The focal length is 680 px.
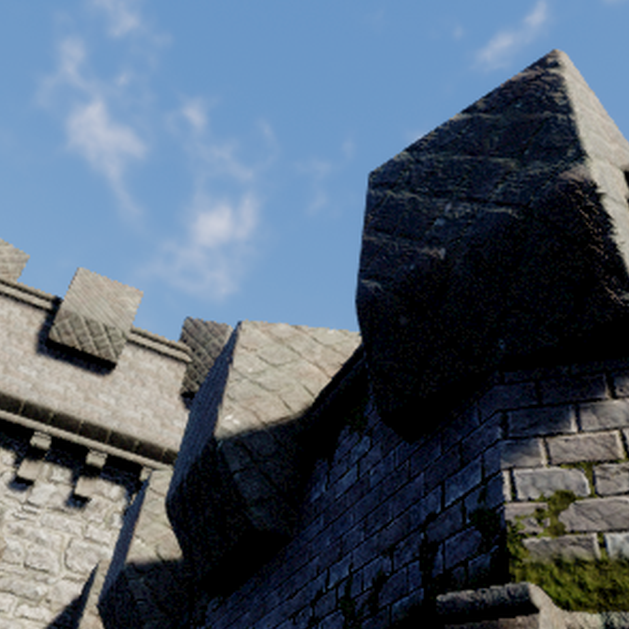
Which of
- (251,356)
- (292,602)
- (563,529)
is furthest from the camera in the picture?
(251,356)

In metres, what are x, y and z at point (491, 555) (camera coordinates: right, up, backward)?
(0.69, -0.95, -2.63)

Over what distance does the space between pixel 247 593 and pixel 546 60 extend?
423cm

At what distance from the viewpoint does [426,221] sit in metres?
3.79

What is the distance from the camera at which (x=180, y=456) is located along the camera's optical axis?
6.06m

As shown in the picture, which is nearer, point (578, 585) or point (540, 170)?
point (578, 585)

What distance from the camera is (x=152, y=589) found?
7033 millimetres

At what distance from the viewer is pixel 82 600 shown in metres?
10.0

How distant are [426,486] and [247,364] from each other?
2562 mm

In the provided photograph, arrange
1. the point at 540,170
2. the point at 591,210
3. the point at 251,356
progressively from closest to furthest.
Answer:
the point at 591,210 → the point at 540,170 → the point at 251,356

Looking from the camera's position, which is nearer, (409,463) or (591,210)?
(591,210)

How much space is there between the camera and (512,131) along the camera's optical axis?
12.3 feet

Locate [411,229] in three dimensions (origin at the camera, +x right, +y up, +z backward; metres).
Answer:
(0.53, 0.45, -3.84)

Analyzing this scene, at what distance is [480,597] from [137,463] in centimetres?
1099

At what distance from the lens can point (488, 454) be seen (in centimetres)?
293

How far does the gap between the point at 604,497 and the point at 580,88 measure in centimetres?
233

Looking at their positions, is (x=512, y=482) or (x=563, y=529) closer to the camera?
(x=563, y=529)

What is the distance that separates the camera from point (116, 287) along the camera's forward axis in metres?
13.9

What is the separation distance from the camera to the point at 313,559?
426cm

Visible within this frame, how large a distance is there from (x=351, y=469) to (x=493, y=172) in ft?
6.38

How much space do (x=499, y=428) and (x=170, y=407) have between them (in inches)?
435

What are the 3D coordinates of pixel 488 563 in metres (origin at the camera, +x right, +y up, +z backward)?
(0.68, -0.98, -2.62)

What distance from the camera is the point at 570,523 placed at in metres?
2.55
